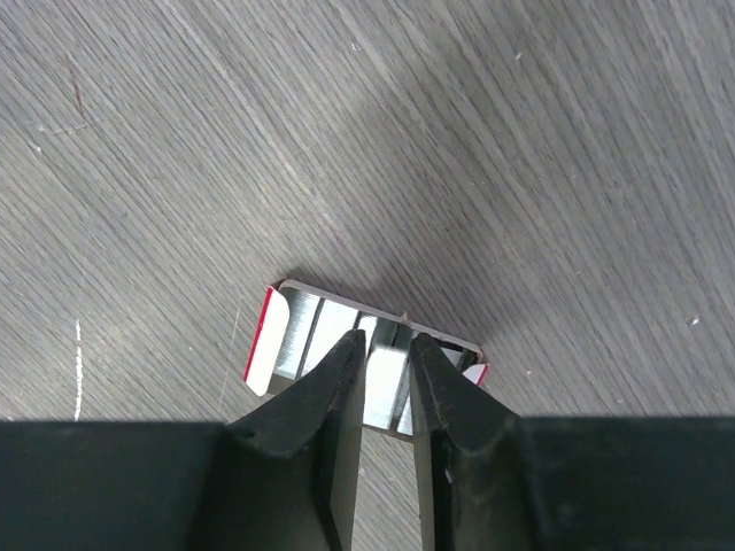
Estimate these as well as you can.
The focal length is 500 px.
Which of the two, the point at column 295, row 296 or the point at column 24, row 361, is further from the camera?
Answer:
the point at column 24, row 361
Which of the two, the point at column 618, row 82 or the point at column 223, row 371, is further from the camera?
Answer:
the point at column 223, row 371
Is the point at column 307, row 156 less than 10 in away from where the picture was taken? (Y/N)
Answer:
Y
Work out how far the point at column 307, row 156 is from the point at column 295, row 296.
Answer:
1.7 in
